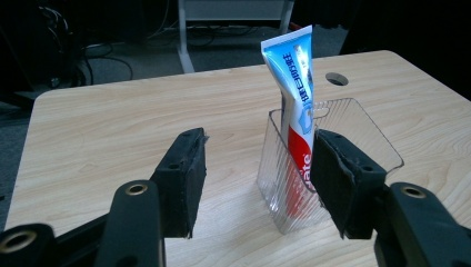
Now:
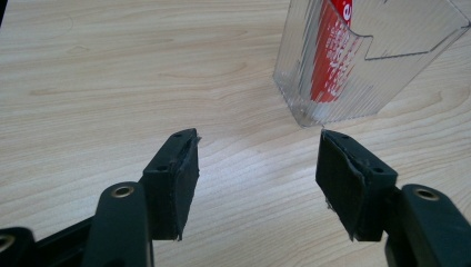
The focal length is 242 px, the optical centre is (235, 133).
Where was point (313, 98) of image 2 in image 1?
[289, 215]
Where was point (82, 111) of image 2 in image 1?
hidden
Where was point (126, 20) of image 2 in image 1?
[129, 132]
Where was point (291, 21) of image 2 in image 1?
[266, 151]
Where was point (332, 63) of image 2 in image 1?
[299, 200]
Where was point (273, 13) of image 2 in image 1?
[256, 112]
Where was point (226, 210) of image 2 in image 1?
out of view
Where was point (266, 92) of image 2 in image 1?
[250, 199]
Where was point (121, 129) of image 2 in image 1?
hidden
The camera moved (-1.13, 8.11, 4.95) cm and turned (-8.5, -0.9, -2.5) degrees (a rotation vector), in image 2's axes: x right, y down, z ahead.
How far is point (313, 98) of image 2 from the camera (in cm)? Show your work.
Match in image 1: (289, 215)
Lens distortion: small
Without the rotation = (289, 215) rotated by (8.5, 0.9, 2.5) degrees = (288, 179)
Shift in y = 179 − 98 = 81 px
Pixels from centre = 179 − 133 = 46 px
Depth = (focal length × move down − pixels from centre × move ahead) / shift = (242 × 8.11 − 46 × 4.95) / 81 = (1962.62 − 227.7) / 81 = 1734.92 / 81 = 21.4 cm
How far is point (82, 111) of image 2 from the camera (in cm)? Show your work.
Match in image 1: hidden, so can't triangulate
Depth ≈ 21.8 cm
